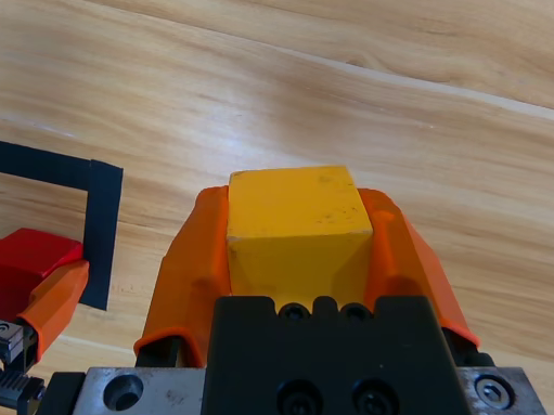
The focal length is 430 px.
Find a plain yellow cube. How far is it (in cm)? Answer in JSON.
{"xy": [299, 224], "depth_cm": 11.6}
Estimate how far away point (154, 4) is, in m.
0.222
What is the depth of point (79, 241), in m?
0.267
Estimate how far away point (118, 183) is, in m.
0.254
